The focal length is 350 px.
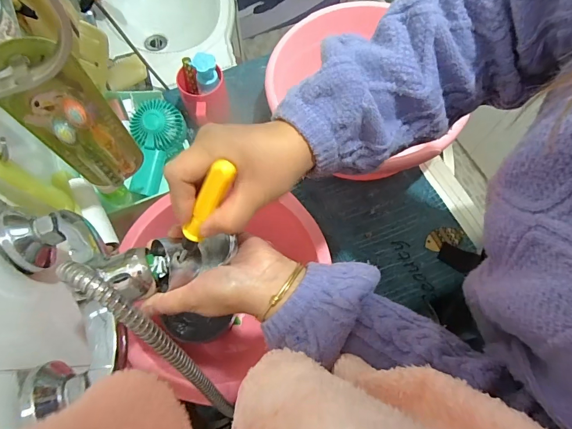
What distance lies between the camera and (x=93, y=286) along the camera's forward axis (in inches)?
8.81

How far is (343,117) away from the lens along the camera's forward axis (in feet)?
0.819

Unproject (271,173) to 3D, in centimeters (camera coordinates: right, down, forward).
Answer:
(-1.1, -3.0, 24.9)

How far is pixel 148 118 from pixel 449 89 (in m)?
0.390

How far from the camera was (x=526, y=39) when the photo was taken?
0.805 feet

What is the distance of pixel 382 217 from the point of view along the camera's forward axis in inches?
24.35

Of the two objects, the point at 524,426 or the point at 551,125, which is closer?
the point at 524,426

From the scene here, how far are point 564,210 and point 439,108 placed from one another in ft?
0.380

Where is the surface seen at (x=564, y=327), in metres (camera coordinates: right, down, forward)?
(0.135, 0.055, 0.167)

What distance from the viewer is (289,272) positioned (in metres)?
0.285

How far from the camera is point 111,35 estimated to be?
77.1 cm

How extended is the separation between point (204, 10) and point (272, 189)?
0.920 m

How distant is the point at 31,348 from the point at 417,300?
1.628 ft

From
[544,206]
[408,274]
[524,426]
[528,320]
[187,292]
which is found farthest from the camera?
[408,274]

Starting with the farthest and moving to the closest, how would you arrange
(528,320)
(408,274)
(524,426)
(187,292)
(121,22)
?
1. (121,22)
2. (408,274)
3. (187,292)
4. (528,320)
5. (524,426)

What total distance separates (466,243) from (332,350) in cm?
43.5

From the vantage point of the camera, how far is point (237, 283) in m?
0.274

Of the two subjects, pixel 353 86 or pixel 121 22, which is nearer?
pixel 353 86

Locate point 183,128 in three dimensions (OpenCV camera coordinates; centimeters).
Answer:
(-15.9, -13.4, 53.8)

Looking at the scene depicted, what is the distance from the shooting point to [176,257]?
293mm

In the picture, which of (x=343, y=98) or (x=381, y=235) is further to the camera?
(x=381, y=235)

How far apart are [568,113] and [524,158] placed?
35mm

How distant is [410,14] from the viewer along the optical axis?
0.264 meters
